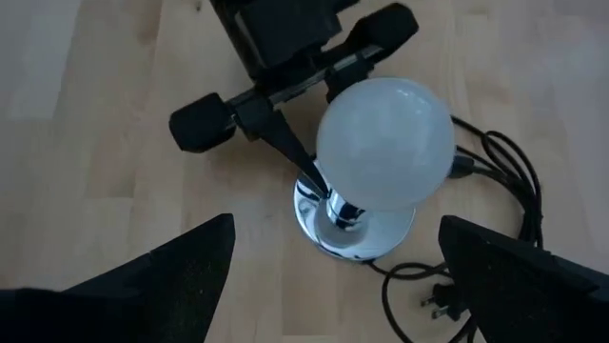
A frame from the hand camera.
- The plug at (444, 298), relative to the gripper: left side or right side?
- right
- From the fingertips, how far forward (along the gripper axis) is the plug at (444, 298)? Roughly is fine.
- 90 mm
- Up or down relative to the camera picture to get the arm pointing at the plug at (444, 298)?
- down
